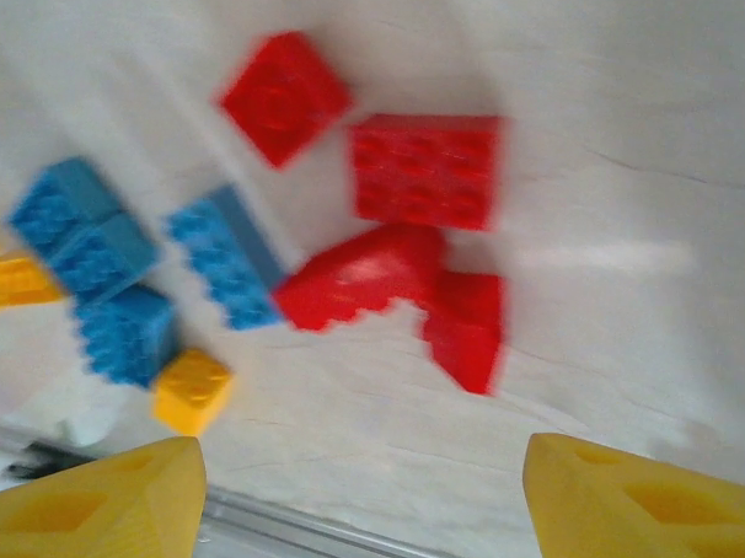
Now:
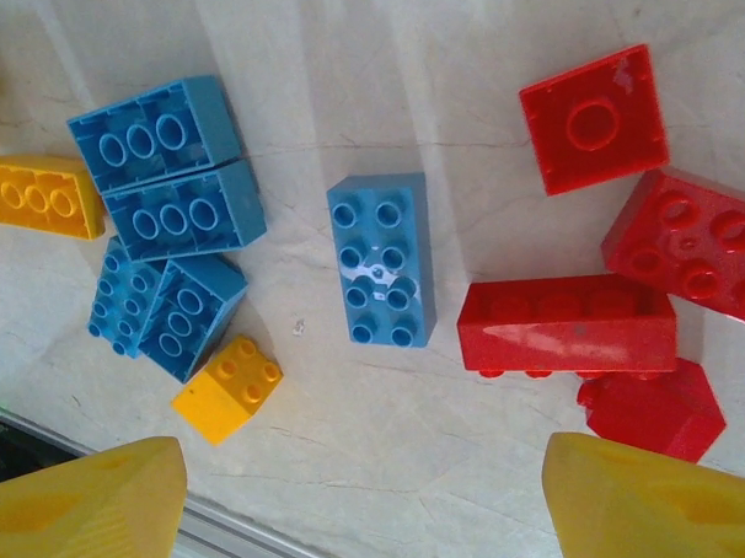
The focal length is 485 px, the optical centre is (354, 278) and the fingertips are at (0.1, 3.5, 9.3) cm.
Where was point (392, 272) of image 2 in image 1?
[226, 268]
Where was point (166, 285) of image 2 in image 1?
[114, 322]
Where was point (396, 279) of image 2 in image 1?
[232, 273]
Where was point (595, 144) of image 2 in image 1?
[285, 122]
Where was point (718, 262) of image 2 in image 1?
[419, 184]
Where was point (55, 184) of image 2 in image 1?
[27, 267]
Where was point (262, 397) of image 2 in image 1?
[211, 394]
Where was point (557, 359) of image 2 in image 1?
[351, 303]
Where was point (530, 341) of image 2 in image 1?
[327, 294]
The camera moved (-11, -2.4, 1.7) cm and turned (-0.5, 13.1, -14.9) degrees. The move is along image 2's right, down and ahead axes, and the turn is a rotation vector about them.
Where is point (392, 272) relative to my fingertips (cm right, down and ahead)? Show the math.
Match in image 1: (226, 268)
Lens distortion: small
Without the rotation = (226, 268) rotated by (0.5, -13.1, 14.9) degrees = (107, 212)
Parallax in x = 107 − 392 = -285 px
Pixels from centre = 107 − 354 = -247 px
Depth = (focal length × move right − pixels from centre × move ahead) ÷ parallax = (485 × (-11) − (-247) × 1.7) ÷ (-285) = (-5335 − (-419.9)) ÷ (-285) = -4915.1 ÷ (-285) = 17.2 cm
Right of the camera = (x − centre x) × depth ÷ focal length = (392 − 354) × 17.2 ÷ 485 = 1.3 cm
Down from the camera = (y − centre y) × depth ÷ focal length = (272 − 278) × 17.2 ÷ 485 = -0.2 cm
Offset = (right, down, depth) − fingertips = (1.3, -0.2, 17.2) − (0.1, 3.5, 9.3) = (1.2, -3.7, 7.9) cm
Between the fingers? no
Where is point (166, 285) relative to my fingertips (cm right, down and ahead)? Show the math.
Match in image 1: (114, 322)
Lens distortion: small
Without the rotation = (114, 322) rotated by (0.5, -13.1, 14.9) degrees = (-47, 235)
Parallax in x = -47 − 166 = -213 px
Pixels from centre = -47 − 354 = -401 px
Depth = (focal length × move right − pixels from centre × move ahead) ÷ parallax = (485 × (-11) − (-401) × 1.7) ÷ (-213) = (-5335 − (-681.7)) ÷ (-213) = -4653.3 ÷ (-213) = 21.8 cm
Right of the camera = (x − centre x) × depth ÷ focal length = (166 − 354) × 21.8 ÷ 485 = -8.5 cm
Down from the camera = (y − centre y) × depth ÷ focal length = (285 − 278) × 21.8 ÷ 485 = 0.3 cm
Offset = (right, down, depth) − fingertips = (-8.5, 0.3, 21.8) − (0.1, 3.5, 9.3) = (-8.6, -3.2, 12.5) cm
Between the fingers? no
